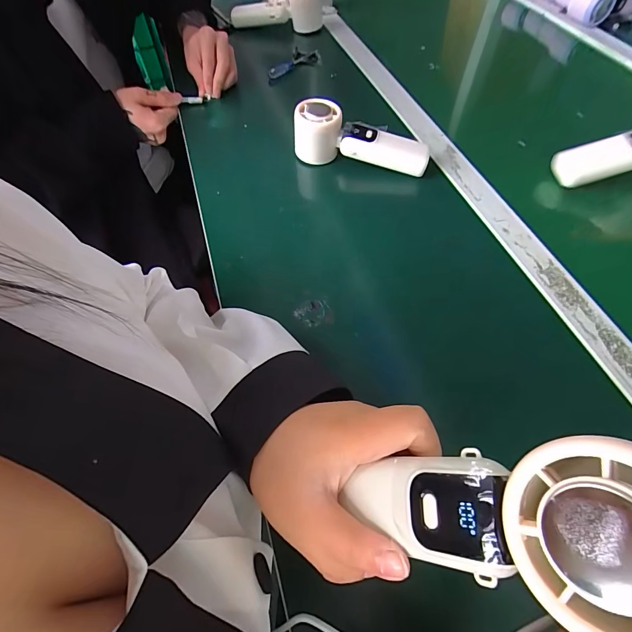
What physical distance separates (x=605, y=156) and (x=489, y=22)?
0.705 metres

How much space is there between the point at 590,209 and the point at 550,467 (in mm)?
470

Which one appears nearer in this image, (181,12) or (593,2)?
(181,12)

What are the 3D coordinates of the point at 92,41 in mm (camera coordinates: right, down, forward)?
(-351, -431, 563)

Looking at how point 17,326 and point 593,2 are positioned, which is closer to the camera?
point 17,326

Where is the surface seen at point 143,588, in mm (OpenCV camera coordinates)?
(-68, 107, 141)

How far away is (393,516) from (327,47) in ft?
2.504

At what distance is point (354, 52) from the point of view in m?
0.639

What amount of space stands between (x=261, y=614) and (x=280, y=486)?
0.063 m

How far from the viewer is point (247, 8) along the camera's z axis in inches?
26.17

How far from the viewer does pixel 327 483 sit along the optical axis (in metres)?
0.183

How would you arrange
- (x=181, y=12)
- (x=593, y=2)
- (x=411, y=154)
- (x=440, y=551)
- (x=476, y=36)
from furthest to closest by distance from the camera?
(x=476, y=36), (x=593, y=2), (x=181, y=12), (x=411, y=154), (x=440, y=551)

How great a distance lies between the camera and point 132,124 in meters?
0.507

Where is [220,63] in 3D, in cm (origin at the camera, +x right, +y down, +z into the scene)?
(-14.1, -37.4, 53.2)

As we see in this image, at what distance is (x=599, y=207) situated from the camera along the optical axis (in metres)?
0.450

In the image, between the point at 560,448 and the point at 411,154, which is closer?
the point at 560,448

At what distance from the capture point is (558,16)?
0.716 metres

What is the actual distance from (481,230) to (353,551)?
0.379 metres

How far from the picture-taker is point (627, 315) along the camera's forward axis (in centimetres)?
51.4

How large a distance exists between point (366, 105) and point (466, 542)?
630mm

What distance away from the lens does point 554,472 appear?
0.379 feet

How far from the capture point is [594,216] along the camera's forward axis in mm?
460

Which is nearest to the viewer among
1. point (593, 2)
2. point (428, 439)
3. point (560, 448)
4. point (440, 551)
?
point (560, 448)
